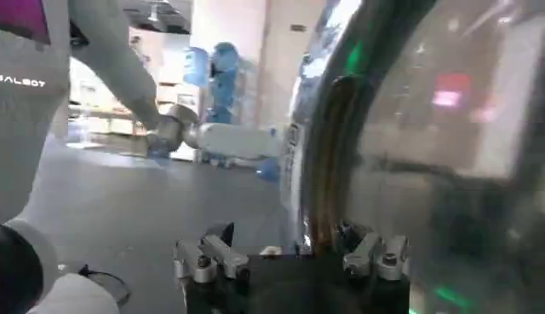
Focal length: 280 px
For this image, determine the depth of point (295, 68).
Around 3.24 metres.
